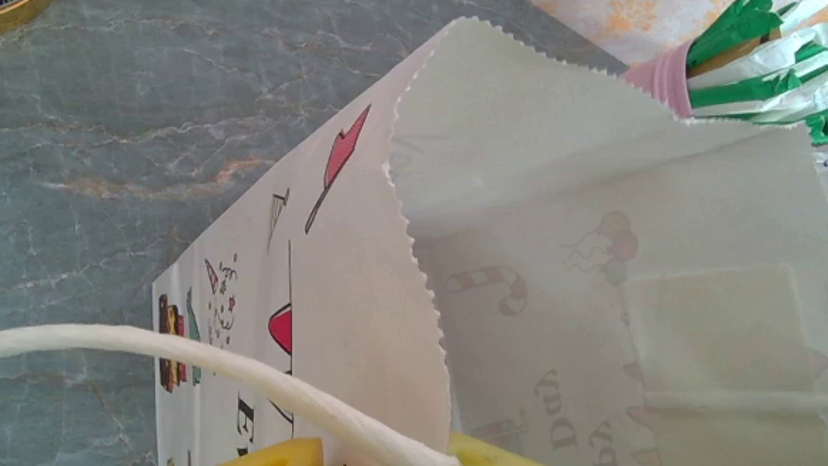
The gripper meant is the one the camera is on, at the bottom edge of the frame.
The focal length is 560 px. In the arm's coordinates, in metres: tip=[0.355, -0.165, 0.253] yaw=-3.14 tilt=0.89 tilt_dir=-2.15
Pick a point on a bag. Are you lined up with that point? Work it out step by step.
Bag: pixel (617, 258)
Spot straight below the gripper: (118, 419)
Error right in the picture ≈ 0.108 m
Error up in the picture ≈ 0.053 m
Picture right, in the arm's axes = (cos(yaw), sin(yaw)) = (cos(-3.14), sin(-3.14)) = (-1.000, -0.002)
Picture up, in the arm's axes = (-sin(yaw), cos(yaw)) = (0.002, -1.000)
Move = error right × picture right + error up × picture up = 0.108 × (-1.000, -0.002) + 0.053 × (0.002, -1.000) = (-0.108, -0.053) m
Goal = tip + move = (0.355, -0.165) + (-0.108, -0.053) = (0.247, -0.218) m
Distance to move = √((-0.108)² + (-0.053)²) = 0.120 m
Lined up (within 0.02 m)? 0.120 ≥ 0.02, so no
